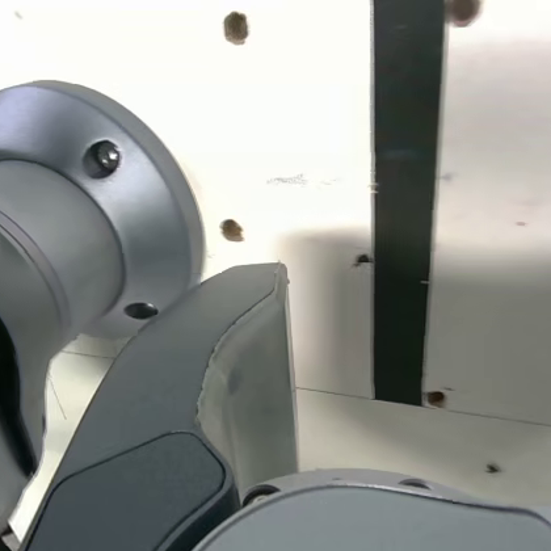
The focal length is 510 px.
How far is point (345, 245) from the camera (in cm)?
18.0
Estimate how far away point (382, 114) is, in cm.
15.3
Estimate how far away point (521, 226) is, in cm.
15.8
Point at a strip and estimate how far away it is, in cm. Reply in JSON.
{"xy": [407, 196], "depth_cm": 16.4}
